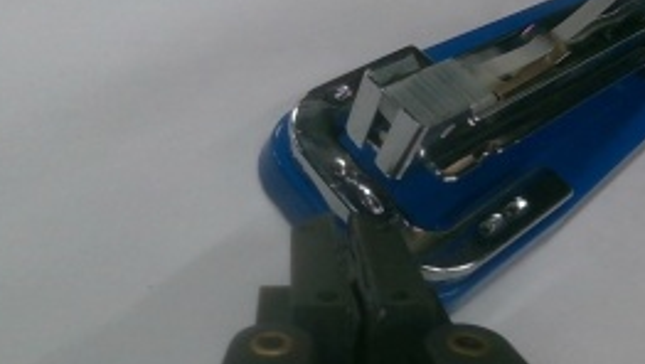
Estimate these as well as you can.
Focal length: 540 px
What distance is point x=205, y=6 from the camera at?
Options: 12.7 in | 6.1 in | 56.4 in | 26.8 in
6.1 in
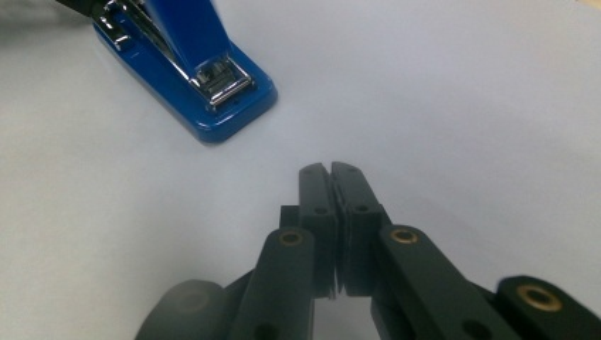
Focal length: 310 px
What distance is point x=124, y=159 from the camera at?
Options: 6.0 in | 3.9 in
6.0 in
